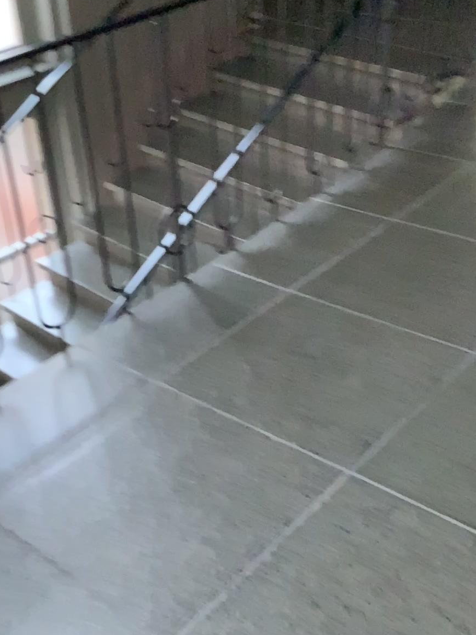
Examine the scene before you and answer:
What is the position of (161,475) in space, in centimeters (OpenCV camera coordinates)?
(-20, 41, 226)

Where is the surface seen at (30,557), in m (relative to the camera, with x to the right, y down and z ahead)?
(-0.49, 0.57, 2.03)

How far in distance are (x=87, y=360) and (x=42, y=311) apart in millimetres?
212

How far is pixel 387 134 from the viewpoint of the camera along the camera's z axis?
4123 millimetres

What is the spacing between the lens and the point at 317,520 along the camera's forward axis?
6.87 ft

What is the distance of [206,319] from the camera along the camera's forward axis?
2923 mm

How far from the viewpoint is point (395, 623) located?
1821 millimetres

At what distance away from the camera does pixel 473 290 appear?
299 cm

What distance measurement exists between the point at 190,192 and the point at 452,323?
980 millimetres

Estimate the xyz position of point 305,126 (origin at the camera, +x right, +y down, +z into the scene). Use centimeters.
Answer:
(26, -75, 350)

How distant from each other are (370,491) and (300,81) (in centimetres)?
180

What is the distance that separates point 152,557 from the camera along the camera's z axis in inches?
79.2

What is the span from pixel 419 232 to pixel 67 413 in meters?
1.60

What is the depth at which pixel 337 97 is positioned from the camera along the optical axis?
3.65 meters

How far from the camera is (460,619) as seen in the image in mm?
1821

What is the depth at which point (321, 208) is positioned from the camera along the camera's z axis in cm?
361

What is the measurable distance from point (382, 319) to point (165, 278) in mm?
799
